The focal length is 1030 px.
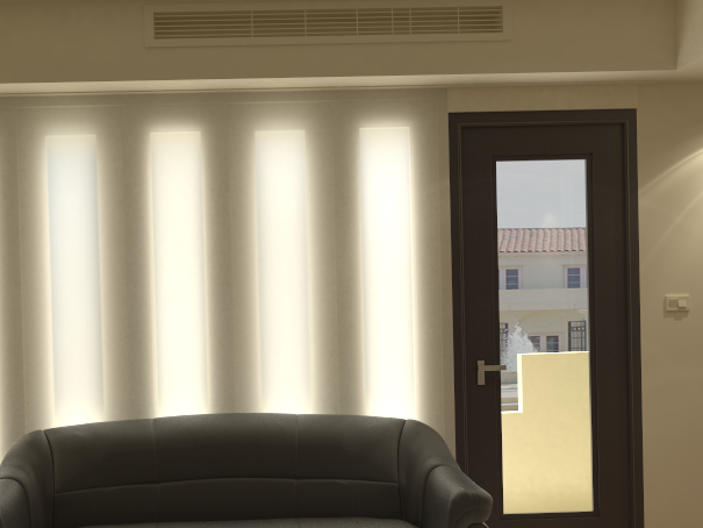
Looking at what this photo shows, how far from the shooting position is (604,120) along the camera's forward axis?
5.69m

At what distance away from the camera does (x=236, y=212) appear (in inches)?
213

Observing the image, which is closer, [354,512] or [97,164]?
[354,512]

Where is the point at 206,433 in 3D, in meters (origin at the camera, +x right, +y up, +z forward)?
(-0.71, -0.83, 4.99)

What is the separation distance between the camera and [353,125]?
551 cm

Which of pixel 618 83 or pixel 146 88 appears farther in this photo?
pixel 618 83

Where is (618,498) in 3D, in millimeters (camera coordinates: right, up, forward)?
(1435, -1265, 5646)

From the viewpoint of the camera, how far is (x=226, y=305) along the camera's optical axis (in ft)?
17.7

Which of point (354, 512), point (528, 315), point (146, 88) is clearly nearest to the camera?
point (354, 512)

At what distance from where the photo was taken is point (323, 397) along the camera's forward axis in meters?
5.44

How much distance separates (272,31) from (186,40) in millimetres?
501

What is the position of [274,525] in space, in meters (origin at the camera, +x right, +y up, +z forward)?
(-0.35, -1.18, 4.61)

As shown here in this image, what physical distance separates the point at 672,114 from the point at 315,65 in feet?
6.45

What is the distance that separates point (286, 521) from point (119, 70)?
235 centimetres

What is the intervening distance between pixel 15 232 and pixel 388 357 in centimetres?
207

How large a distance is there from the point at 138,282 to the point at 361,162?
4.38ft

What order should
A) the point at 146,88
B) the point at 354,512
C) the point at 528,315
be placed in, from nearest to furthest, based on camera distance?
1. the point at 354,512
2. the point at 146,88
3. the point at 528,315

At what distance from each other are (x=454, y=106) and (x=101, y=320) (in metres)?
2.18

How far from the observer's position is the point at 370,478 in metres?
5.02

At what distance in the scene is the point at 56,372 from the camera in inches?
208

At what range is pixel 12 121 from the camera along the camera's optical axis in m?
5.30

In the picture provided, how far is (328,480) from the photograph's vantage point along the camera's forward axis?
499 cm
